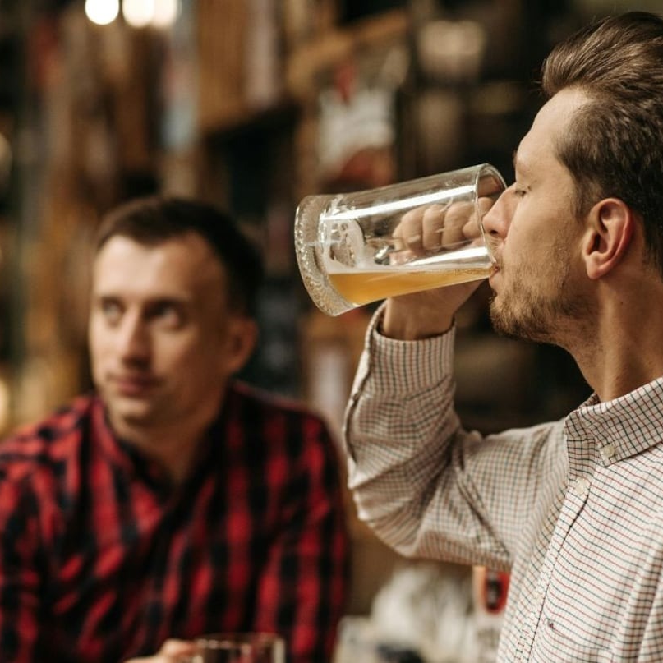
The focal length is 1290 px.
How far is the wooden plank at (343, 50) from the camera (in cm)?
358.2
